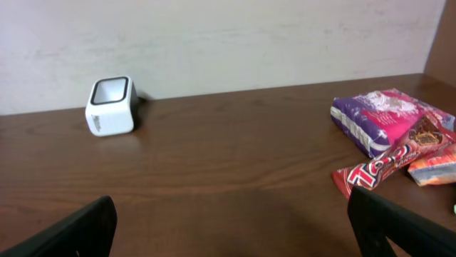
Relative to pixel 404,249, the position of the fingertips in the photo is higher.
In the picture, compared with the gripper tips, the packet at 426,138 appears higher.
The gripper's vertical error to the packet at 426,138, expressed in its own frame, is 0.065 m down.
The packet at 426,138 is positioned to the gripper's right.
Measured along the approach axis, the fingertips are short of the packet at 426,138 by 0.195 m.
